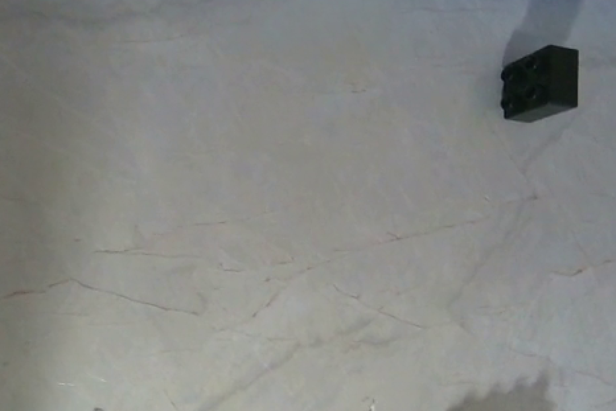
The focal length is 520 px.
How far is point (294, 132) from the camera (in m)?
0.261
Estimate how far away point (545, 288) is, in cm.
30.2
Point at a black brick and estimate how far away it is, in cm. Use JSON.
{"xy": [541, 82], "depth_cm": 27.2}
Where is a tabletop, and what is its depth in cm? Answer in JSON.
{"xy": [216, 202], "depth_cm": 24.9}
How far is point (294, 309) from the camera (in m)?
0.259
